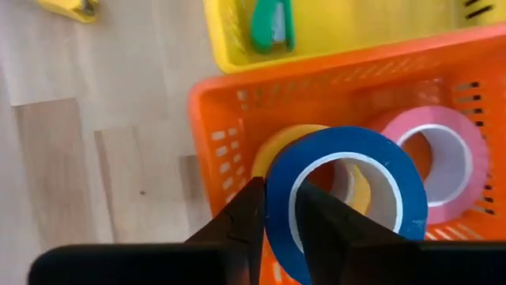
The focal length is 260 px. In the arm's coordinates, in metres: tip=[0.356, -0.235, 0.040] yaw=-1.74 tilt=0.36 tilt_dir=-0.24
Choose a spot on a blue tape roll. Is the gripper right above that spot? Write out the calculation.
Blue tape roll: at (352, 143)
Going straight down, the gripper lands at: (283, 186)
Offset right in the image ≈ 0.023 m
Offset up in the image ≈ 0.018 m
Image right, in the arm's axes = (cos(yaw), sin(yaw)) = (cos(-1.74), sin(-1.74)) = (-0.168, -0.986)
Image up, in the arm's axes = (-sin(yaw), cos(yaw)) = (0.986, -0.168)
Move = offset right × image right + offset up × image up = 0.023 × (-0.168, -0.986) + 0.018 × (0.986, -0.168) = (0.014, -0.026) m
Target = tip + move = (0.356, -0.235) + (0.014, -0.026) = (0.370, -0.261) m
Length of the move = √(0.014² + (-0.026)²) = 0.030 m
Lined up (within 0.02 m)? 0.030 ≥ 0.02, so no
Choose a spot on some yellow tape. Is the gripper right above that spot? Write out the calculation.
Yellow tape: at (360, 204)
Going straight down, the gripper lands at: (283, 186)
Offset right in the image ≈ 0.035 m
Offset up in the image ≈ -0.009 m
Image right, in the arm's axes = (cos(yaw), sin(yaw)) = (cos(-1.74), sin(-1.74)) = (-0.168, -0.986)
Image up, in the arm's axes = (-sin(yaw), cos(yaw)) = (0.986, -0.168)
Move = offset right × image right + offset up × image up = 0.035 × (-0.168, -0.986) + (-0.009) × (0.986, -0.168) = (-0.015, -0.033) m
Target = tip + move = (0.356, -0.235) + (-0.015, -0.033) = (0.341, -0.268) m
Length of the move = √((-0.015)² + (-0.033)²) = 0.036 m
Lined up (within 0.02 m)? 0.036 ≥ 0.02, so no
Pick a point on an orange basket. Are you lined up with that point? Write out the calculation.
Orange basket: at (389, 87)
Going straight down, the gripper lands at: (283, 186)
Offset right in the image ≈ 0.067 m
Offset up in the image ≈ 0.051 m
Image right, in the arm's axes = (cos(yaw), sin(yaw)) = (cos(-1.74), sin(-1.74)) = (-0.168, -0.986)
Image up, in the arm's axes = (-sin(yaw), cos(yaw)) = (0.986, -0.168)
Move = offset right × image right + offset up × image up = 0.067 × (-0.168, -0.986) + 0.051 × (0.986, -0.168) = (0.039, -0.075) m
Target = tip + move = (0.356, -0.235) + (0.039, -0.075) = (0.395, -0.310) m
Length of the move = √(0.039² + (-0.075)²) = 0.085 m
Lined up (within 0.02 m)? 0.085 ≥ 0.02, so no
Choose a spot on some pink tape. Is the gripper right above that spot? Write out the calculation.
Pink tape: at (455, 180)
Going straight down, the gripper lands at: (283, 186)
Offset right in the image ≈ 0.092 m
Offset up in the image ≈ 0.000 m
Image right, in the arm's axes = (cos(yaw), sin(yaw)) = (cos(-1.74), sin(-1.74)) = (-0.168, -0.986)
Image up, in the arm's axes = (-sin(yaw), cos(yaw)) = (0.986, -0.168)
Move = offset right × image right + offset up × image up = 0.092 × (-0.168, -0.986) + 0.000 × (0.986, -0.168) = (-0.015, -0.091) m
Target = tip + move = (0.356, -0.235) + (-0.015, -0.091) = (0.341, -0.326) m
Length of the move = √((-0.015)² + (-0.091)²) = 0.092 m
Lined up (within 0.02 m)? 0.092 ≥ 0.02, so no
